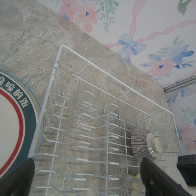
> What's the distance to the purple-striped bowl at [140, 142] from the camera position? Use centimeters. Answer in JSON.
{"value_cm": 35.8}
> How far back from the lens is the spot at pixel [169, 42]? Use centimeters. Answer in JSON.
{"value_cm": 53.5}
> Work out how far the spot at pixel [63, 115] is from the camera's viewpoint. Use centimeters. Answer in JSON.
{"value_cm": 27.9}
